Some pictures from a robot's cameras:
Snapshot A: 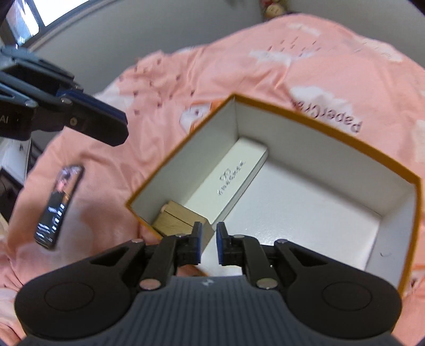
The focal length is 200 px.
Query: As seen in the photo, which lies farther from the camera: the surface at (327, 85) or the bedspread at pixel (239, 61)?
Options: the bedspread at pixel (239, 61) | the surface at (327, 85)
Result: the bedspread at pixel (239, 61)
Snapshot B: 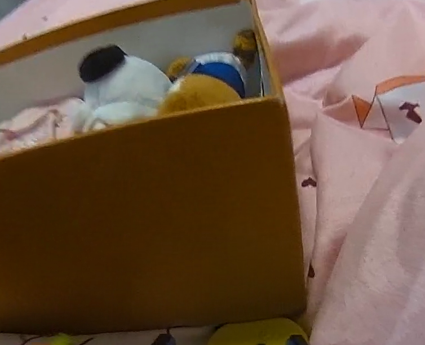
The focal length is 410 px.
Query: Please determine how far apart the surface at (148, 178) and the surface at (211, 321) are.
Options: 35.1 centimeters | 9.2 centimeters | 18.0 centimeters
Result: 9.2 centimeters
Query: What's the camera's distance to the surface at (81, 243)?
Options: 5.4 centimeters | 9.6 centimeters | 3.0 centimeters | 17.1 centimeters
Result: 17.1 centimeters
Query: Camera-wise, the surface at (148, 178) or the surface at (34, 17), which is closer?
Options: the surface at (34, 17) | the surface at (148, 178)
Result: the surface at (148, 178)
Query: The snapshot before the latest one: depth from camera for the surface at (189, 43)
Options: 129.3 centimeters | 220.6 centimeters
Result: 129.3 centimeters
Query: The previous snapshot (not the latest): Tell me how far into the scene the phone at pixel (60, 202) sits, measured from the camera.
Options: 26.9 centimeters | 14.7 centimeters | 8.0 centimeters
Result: 26.9 centimeters
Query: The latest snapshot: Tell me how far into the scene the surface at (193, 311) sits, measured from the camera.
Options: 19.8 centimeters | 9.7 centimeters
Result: 19.8 centimeters
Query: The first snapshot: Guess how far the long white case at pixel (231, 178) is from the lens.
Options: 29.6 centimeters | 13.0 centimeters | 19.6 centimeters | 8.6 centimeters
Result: 29.6 centimeters
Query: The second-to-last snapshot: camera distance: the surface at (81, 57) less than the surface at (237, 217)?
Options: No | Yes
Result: No
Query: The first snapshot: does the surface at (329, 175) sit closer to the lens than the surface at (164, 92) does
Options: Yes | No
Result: Yes
